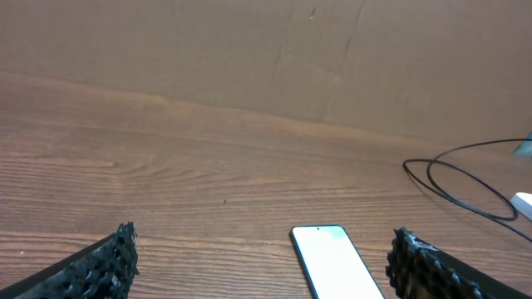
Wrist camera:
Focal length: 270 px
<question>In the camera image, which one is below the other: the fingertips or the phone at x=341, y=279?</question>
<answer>The phone at x=341, y=279.</answer>
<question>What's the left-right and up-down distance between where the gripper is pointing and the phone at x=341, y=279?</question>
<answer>79 mm to the right; 176 mm down.</answer>
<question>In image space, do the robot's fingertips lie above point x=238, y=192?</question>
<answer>No.</answer>
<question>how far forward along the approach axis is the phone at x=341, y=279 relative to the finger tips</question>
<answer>124 mm.</answer>
